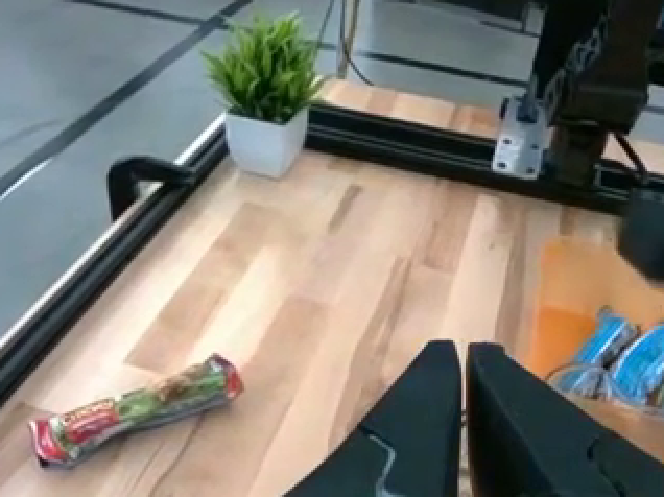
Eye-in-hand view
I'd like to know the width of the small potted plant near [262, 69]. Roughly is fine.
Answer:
That'd be about 4 in.
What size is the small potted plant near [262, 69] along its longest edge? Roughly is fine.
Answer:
Somewhere around 6 in.
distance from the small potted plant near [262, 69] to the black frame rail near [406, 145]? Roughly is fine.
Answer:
Straight line: 8 in.
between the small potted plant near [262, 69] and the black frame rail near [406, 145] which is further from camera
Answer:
The black frame rail is farther.
